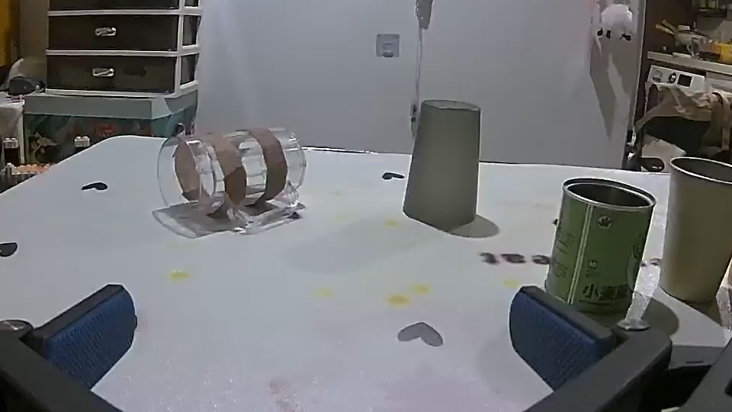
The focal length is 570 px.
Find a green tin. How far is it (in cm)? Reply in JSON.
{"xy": [602, 246], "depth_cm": 37.3}
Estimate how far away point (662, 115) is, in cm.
133.0
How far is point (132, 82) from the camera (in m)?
1.241
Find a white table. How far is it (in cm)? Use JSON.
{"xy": [248, 349], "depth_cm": 33.1}
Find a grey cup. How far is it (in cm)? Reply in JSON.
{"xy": [442, 164], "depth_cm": 55.9}
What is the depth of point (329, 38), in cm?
141.2
